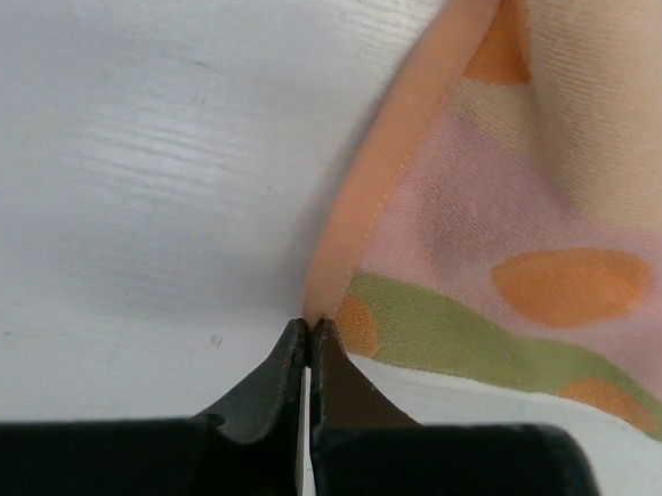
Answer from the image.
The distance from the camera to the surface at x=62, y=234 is 14.8 centimetres.
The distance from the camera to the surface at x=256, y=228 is 15.2 centimetres.
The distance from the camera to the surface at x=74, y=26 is 12.4 centimetres.
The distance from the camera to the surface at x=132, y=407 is 18.0 centimetres.
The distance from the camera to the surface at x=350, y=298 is 16.0 centimetres.
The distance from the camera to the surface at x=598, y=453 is 21.1 centimetres.
